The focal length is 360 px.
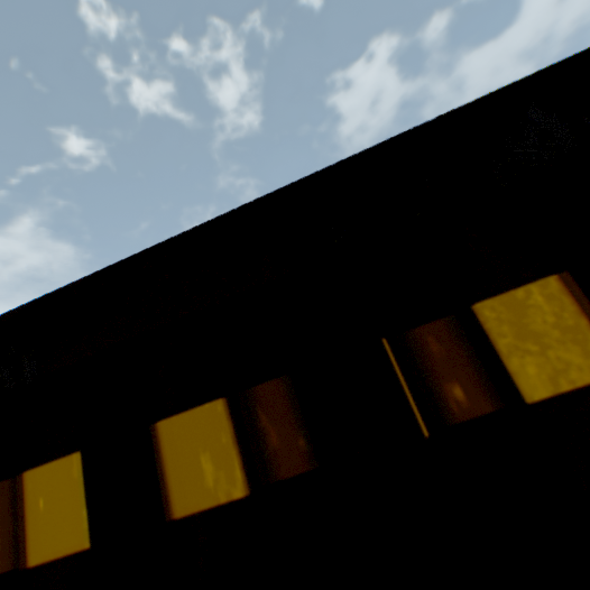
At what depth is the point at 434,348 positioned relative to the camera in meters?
0.61

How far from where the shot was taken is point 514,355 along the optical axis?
1.86ft

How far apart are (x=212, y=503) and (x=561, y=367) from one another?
58 cm

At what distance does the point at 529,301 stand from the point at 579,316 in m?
0.07

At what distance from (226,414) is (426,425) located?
33 centimetres

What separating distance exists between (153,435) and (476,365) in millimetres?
566

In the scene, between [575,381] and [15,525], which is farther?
[15,525]

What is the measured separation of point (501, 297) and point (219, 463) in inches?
21.1

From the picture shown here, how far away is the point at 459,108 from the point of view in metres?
0.67

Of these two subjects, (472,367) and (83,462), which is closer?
(472,367)

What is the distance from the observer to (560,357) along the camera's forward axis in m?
0.55

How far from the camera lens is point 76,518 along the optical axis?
0.64m

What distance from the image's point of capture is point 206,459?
619mm

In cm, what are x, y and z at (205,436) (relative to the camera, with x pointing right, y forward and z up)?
(-16, 63, -25)

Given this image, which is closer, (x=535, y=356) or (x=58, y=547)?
(x=535, y=356)

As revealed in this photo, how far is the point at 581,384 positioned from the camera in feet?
1.77

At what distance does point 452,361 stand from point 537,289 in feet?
0.56

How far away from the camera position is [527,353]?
1.85ft

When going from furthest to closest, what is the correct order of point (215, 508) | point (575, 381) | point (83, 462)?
1. point (83, 462)
2. point (215, 508)
3. point (575, 381)

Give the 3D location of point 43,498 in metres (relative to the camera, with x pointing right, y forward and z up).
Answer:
(-0.47, 0.66, -0.38)

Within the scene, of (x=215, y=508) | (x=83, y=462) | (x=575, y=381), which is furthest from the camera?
(x=83, y=462)

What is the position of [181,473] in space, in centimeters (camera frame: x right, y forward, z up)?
(-20, 62, -31)

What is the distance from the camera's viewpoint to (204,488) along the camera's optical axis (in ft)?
1.99
